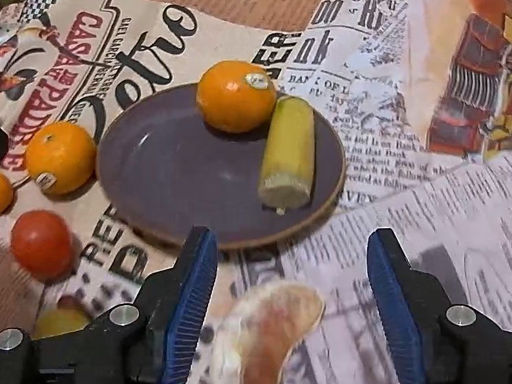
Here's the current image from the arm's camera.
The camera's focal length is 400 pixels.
As the crow flies, the orange at (234,92) to the round dark purple plate at (169,173) is 84 mm.
The estimated width of the orange at (234,92) is 69 mm.
